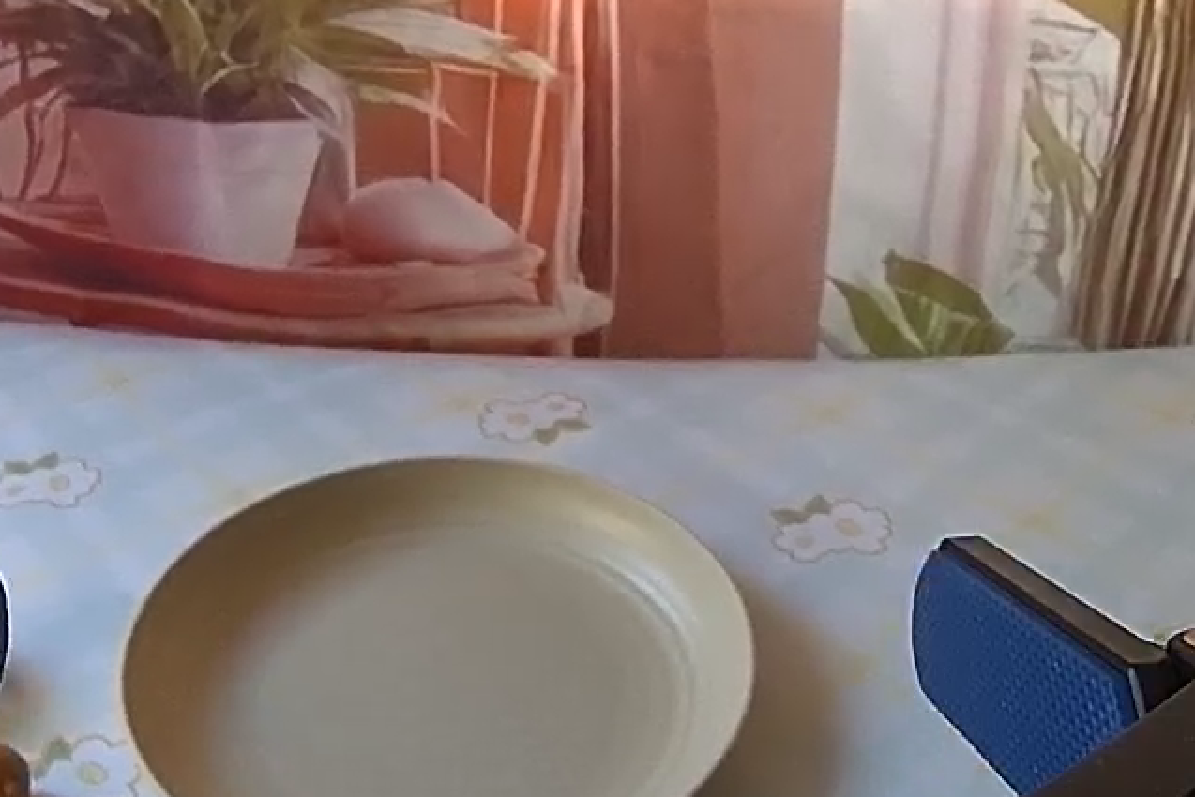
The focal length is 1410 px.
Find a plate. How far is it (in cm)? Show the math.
Pixel: (413, 677)
Edge pixels: (122, 682), (749, 682)
Apparent size = 749 - 122 = 627 px
Actual size ≈ 19.2 cm
Depth = focal length * actual size / apparent size = 1410 * 19.2 / 627 = 43.2 cm
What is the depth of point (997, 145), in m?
0.661
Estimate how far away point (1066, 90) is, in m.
0.640
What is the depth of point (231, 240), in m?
0.734
